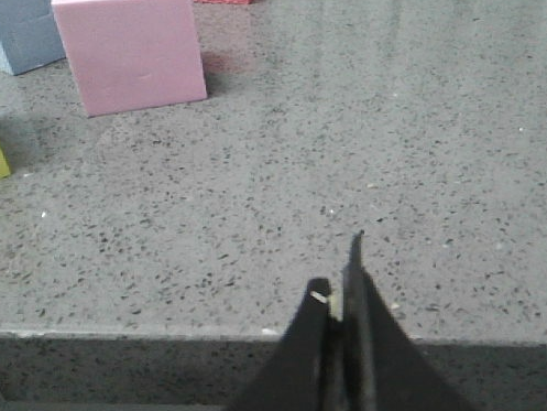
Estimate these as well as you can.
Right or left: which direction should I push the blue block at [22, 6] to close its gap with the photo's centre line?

Right.

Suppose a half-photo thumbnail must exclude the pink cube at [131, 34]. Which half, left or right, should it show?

Right.

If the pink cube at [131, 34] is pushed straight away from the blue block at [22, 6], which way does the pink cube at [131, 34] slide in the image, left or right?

Right.

